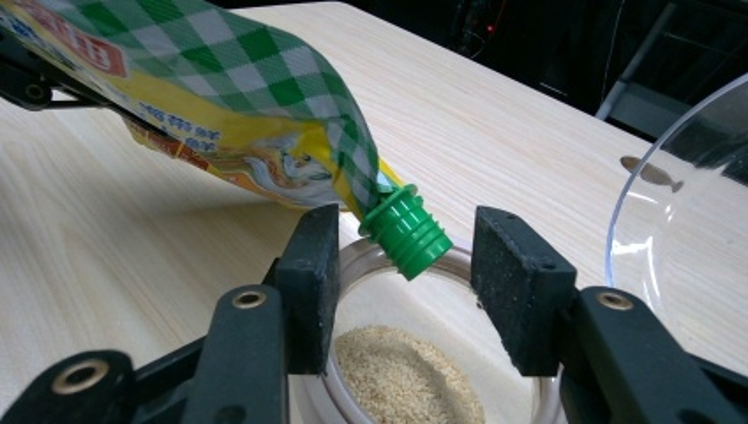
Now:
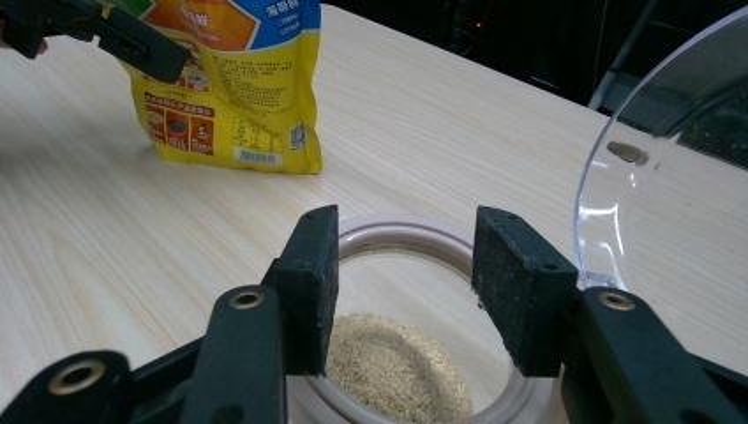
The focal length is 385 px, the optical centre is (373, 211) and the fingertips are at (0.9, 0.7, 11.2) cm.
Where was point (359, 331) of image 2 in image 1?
[374, 345]
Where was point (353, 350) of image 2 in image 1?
[370, 366]
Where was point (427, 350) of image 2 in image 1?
[442, 367]
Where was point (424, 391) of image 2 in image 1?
[440, 411]
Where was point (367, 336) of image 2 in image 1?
[384, 351]
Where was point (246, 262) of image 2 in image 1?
[258, 266]
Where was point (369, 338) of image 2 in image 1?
[386, 353]
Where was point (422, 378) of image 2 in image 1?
[438, 398]
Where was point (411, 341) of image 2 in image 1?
[426, 357]
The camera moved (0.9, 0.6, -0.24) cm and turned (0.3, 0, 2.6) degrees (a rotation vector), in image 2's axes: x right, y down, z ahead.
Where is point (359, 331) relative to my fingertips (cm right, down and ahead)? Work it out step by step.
Match in image 1: (374, 345)
Lens distortion: small
Corrected for the turn = (374, 345) rotated by (-0.3, 0, -2.6) degrees = (380, 347)
Parallax in x = 380 - 359 = 21 px
Pixels from centre = 380 - 373 = 7 px
Depth = (focal length × move right - pixels from centre × move ahead) / parallax = (385 × 0.9 - 7 × (-0.24)) / 21 = (346.5 - (-1.68)) / 21 = 348.18 / 21 = 16.6 cm
Right of the camera = (x - centre x) × depth / focal length = (359 - 373) × 16.6 / 385 = -0.6 cm
Down from the camera = (y - centre y) × depth / focal length = (331 - 211) × 16.6 / 385 = 5.2 cm
Offset = (right, down, depth) - fingertips = (-0.6, 5.2, 16.6) - (0.9, 0.7, 11.2) = (-1.5, 4.5, 5.4) cm
If I closed now, would that point be between the fingertips? no
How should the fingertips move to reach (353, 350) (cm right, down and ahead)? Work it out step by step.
Match in image 1: (370, 366)
Lens distortion: small
Corrected for the turn = (370, 366) rotated by (-0.3, 0, -2.6) degrees = (377, 368)
Parallax in x = 377 - 353 = 24 px
Pixels from centre = 377 - 373 = 4 px
Depth = (focal length × move right - pixels from centre × move ahead) / parallax = (385 × 0.9 - 4 × (-0.24)) / 24 = (346.5 - (-0.96)) / 24 = 347.46 / 24 = 14.5 cm
Right of the camera = (x - centre x) × depth / focal length = (353 - 373) × 14.5 / 385 = -0.8 cm
Down from the camera = (y - centre y) × depth / focal length = (350 - 211) × 14.5 / 385 = 5.2 cm
Offset = (right, down, depth) - fingertips = (-0.8, 5.2, 14.5) - (0.9, 0.7, 11.2) = (-1.7, 4.5, 3.3) cm
If I closed now, would that point be between the fingertips? no
